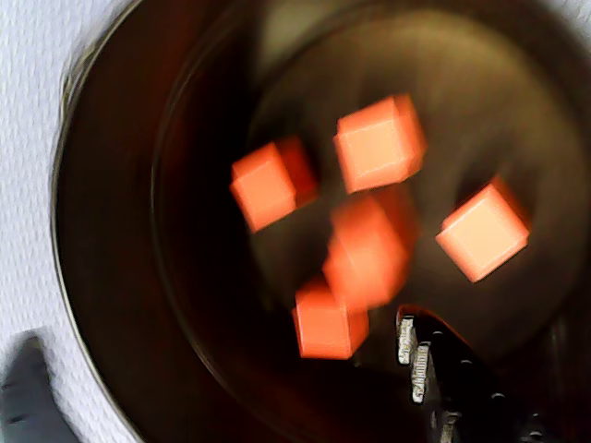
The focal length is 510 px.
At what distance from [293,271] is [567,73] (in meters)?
0.15

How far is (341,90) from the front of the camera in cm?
21.0

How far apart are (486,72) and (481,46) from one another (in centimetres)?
1.1

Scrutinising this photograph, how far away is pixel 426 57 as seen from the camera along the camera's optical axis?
0.20 m

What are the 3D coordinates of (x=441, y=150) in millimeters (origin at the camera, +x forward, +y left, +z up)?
(204, -45, 28)

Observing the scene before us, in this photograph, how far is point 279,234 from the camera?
23.2 centimetres

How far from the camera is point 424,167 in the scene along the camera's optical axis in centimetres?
20.9

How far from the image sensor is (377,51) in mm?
201

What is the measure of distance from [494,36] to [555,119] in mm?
41

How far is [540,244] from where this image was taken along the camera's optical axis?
19.4cm

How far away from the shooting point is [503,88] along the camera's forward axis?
0.615 ft

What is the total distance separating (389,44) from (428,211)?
0.238 feet

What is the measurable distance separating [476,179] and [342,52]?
0.08 meters

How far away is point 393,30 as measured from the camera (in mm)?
196

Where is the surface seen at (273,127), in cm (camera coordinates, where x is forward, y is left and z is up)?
(21.6, 2.5, 3.9)

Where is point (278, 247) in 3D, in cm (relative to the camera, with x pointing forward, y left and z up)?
(23.2, 2.5, -1.3)

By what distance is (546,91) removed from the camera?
0.18 metres
